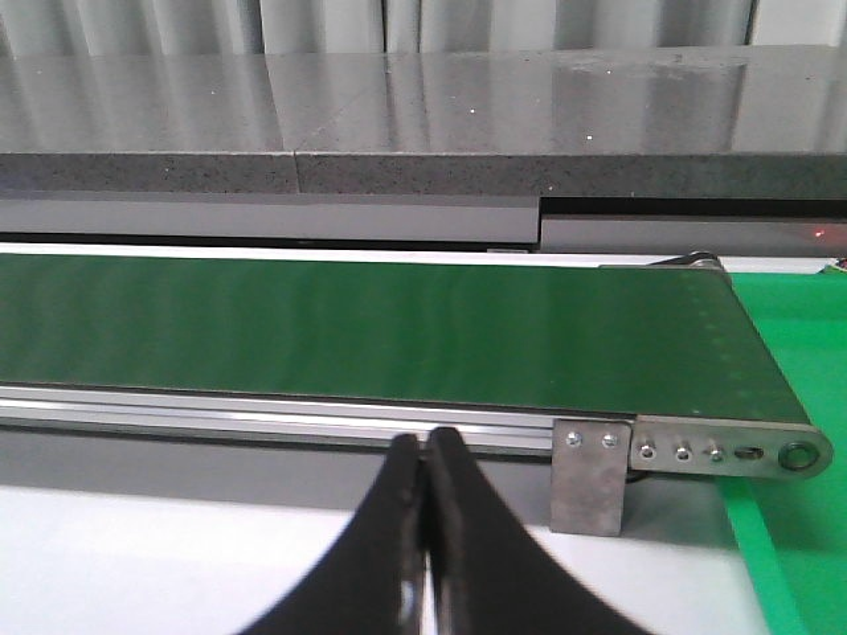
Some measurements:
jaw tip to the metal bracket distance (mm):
203
